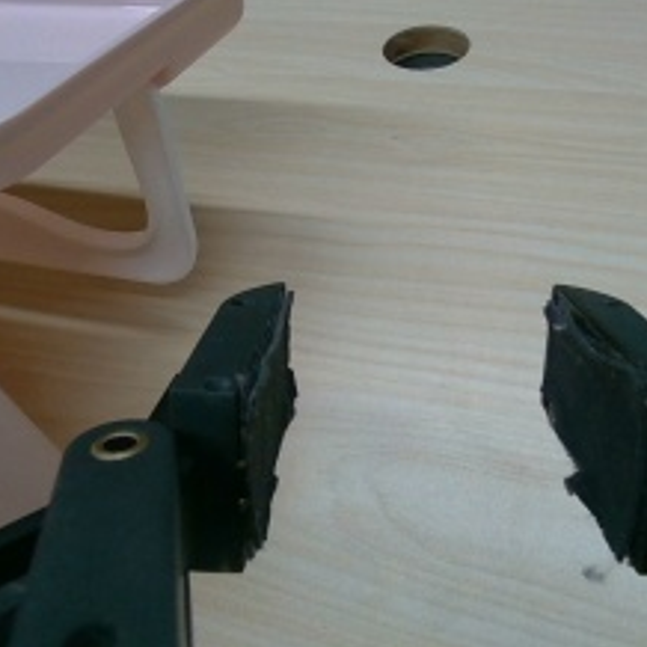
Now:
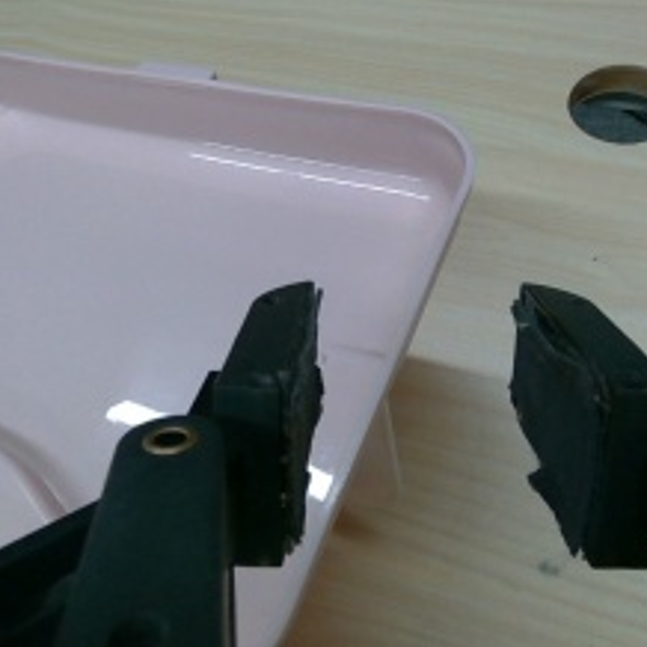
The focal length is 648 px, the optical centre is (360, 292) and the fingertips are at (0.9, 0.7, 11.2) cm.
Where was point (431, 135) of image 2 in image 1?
out of view
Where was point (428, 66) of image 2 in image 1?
[274, 32]
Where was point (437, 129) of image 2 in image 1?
out of view
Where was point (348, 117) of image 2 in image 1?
out of view
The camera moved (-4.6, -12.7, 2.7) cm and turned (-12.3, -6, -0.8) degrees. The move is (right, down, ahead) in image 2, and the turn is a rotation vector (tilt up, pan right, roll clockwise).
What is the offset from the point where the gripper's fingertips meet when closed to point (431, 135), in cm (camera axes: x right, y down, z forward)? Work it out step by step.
Same point in image 1: out of view, so can't triangulate
Estimated depth ≈ 18.3 cm
Right of the camera = (x - centre x) × depth / focal length = (431 - 360) × 18.3 / 648 = 2.0 cm
Down from the camera = (y - centre y) × depth / focal length = (135 - 292) × 18.3 / 648 = -4.4 cm
Offset = (right, down, depth) - fingertips = (2.0, -4.4, 18.3) - (0.9, 0.7, 11.2) = (1.1, -5.1, 7.1) cm
Between the fingers? no
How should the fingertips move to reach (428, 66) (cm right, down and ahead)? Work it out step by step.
Same point in image 1: (274, 32)
Lens distortion: small
Without the rotation = (274, 32) rotated by (12.3, 6, 0.8) degrees = (341, -145)
Shift in y = -145 - 66 = -211 px
Pixels from centre = -145 - 292 = -437 px
Depth = (focal length × move down - pixels from centre × move ahead) / shift = (648 × (-12.7) - (-437) × 2.7) / (-211) = (-8229.6 - (-1179.9)) / (-211) = -7049.7 / (-211) = 33.4 cm
Right of the camera = (x - centre x) × depth / focal length = (428 - 360) × 33.4 / 648 = 3.5 cm
Down from the camera = (y - centre y) × depth / focal length = (66 - 292) × 33.4 / 648 = -11.6 cm
Offset = (right, down, depth) - fingertips = (3.5, -11.6, 33.4) - (0.9, 0.7, 11.2) = (2.6, -12.3, 22.2) cm
Between the fingers? no
